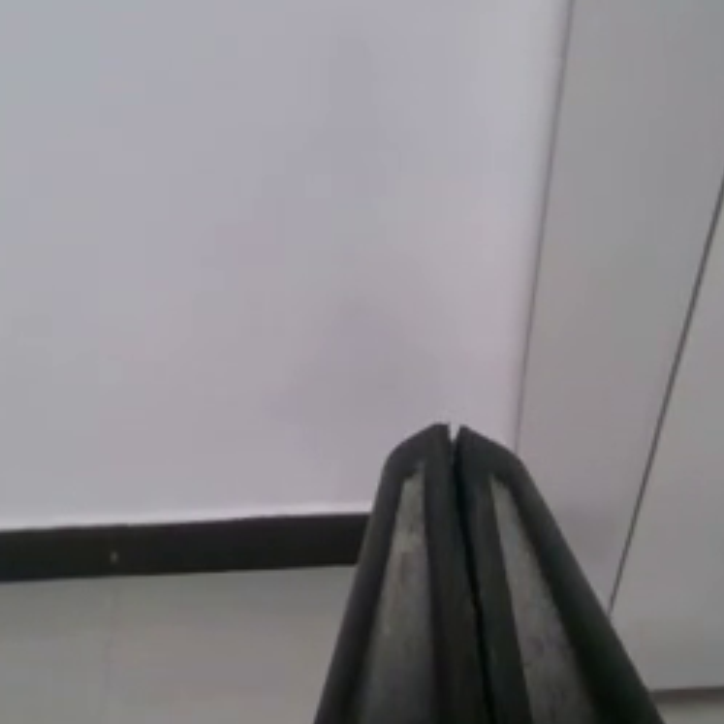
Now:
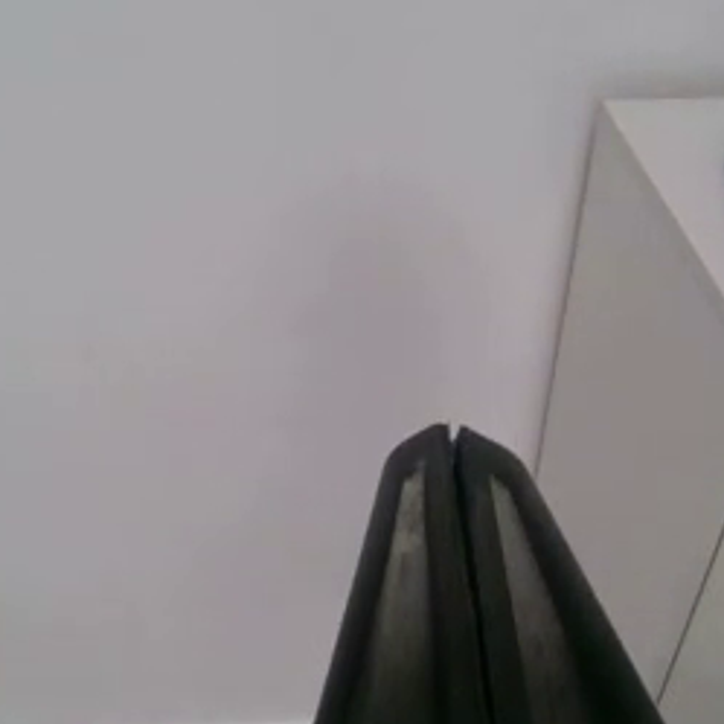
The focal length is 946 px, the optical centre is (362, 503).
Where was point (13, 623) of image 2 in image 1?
out of view
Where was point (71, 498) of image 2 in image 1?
[28, 176]
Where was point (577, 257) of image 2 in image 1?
out of view
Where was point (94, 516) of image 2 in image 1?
[55, 202]
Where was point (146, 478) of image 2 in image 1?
[112, 148]
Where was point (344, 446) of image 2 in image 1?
[331, 107]
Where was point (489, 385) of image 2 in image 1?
[492, 21]
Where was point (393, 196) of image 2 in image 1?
out of view
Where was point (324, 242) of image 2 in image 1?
out of view
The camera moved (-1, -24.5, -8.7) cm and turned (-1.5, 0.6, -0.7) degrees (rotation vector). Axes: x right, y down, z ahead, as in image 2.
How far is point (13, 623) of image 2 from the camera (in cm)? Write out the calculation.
Same point in image 1: out of view, so can't triangulate
Depth ≈ 83.6 cm
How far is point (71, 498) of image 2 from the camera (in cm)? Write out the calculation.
Same point in image 1: (28, 176)
Lens distortion: small
Corrected for the turn = (28, 176) rotated by (1.5, -0.6, 0.7) degrees = (18, 143)
Shift in y = 143 − 498 = -355 px
Pixels from centre = 143 − 503 = -360 px
Depth = (focal length × move down − pixels from centre × move ahead) / shift = (946 × (-24.5) − (-360) × (-8.7)) / (-355) = (-23177 − 3132) / (-355) = -26309 / (-355) = 74.1 cm
